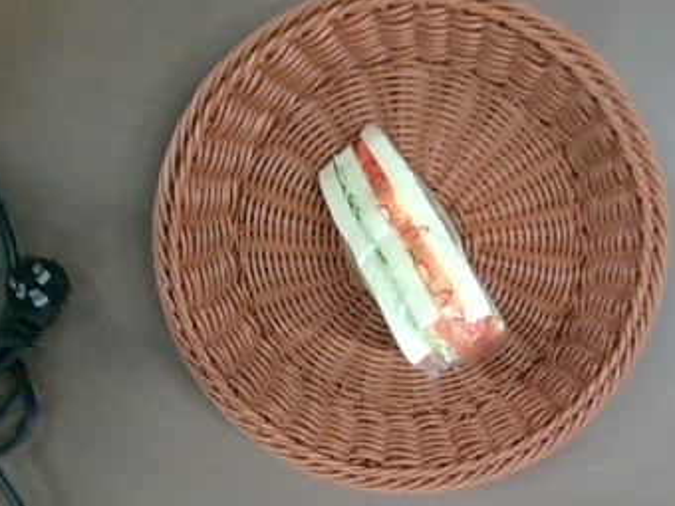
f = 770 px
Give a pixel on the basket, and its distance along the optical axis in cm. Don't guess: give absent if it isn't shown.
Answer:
<255, 254>, 49 centimeters
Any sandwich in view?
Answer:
Yes.
